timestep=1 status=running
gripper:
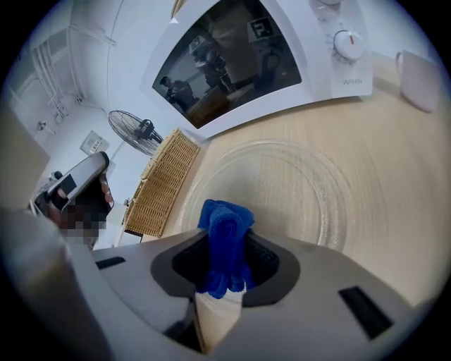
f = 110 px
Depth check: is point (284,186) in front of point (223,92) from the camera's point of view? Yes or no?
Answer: Yes
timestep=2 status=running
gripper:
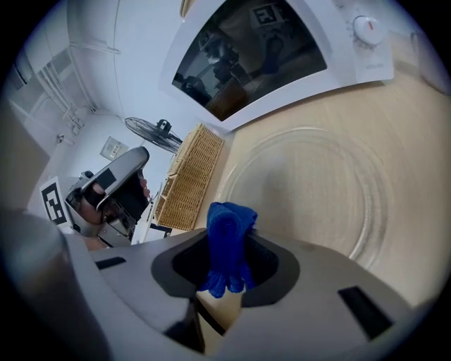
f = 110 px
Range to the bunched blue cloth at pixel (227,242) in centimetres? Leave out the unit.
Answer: 8.8
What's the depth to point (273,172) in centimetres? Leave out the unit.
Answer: 15.9
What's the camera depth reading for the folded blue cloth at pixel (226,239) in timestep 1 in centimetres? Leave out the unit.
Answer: 8.8
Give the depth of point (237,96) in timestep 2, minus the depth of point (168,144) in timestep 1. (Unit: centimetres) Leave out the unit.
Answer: -6.7
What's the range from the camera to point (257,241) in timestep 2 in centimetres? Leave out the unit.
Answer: 7.5
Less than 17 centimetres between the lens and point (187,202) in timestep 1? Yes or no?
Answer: No
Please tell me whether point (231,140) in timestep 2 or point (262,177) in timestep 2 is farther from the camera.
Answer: point (231,140) in timestep 2
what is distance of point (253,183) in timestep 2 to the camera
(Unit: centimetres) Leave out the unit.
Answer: 18.0
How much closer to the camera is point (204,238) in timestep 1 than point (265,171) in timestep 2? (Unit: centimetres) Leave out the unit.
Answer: 8.8
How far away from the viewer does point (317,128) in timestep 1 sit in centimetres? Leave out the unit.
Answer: 12.5
